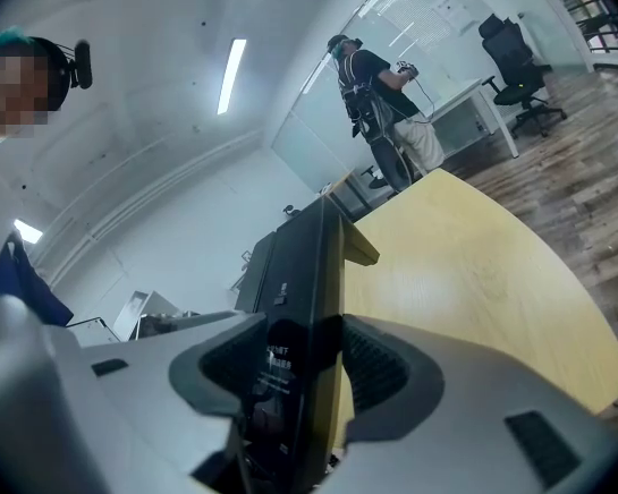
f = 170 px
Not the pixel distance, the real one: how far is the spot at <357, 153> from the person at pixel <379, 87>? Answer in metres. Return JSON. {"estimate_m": 2.00}
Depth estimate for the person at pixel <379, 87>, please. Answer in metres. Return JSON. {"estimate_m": 0.78}
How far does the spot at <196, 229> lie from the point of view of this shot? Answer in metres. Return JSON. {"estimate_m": 2.74}
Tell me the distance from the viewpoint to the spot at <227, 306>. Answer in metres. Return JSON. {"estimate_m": 2.70}
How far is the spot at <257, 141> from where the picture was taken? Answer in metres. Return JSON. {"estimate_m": 3.52}
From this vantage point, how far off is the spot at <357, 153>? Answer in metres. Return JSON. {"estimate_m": 2.65}
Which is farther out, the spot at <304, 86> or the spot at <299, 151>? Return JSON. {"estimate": "spot at <299, 151>"}
